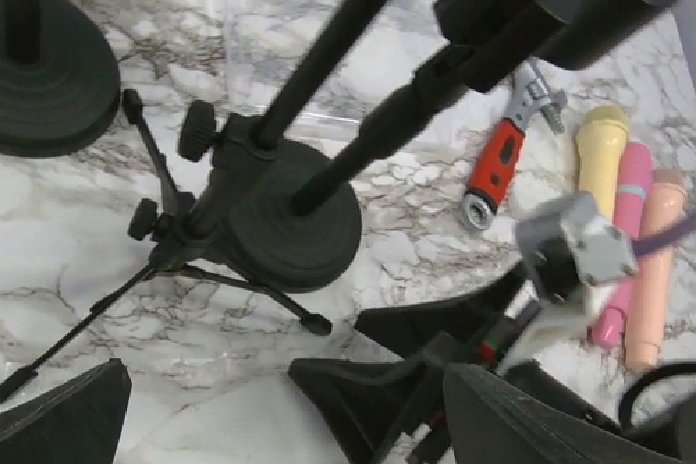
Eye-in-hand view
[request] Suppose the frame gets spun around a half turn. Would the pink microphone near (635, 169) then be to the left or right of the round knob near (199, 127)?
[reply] Left
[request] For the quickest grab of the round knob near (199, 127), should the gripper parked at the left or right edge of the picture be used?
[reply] Left
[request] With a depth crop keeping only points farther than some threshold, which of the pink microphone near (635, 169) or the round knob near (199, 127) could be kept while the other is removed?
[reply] The pink microphone
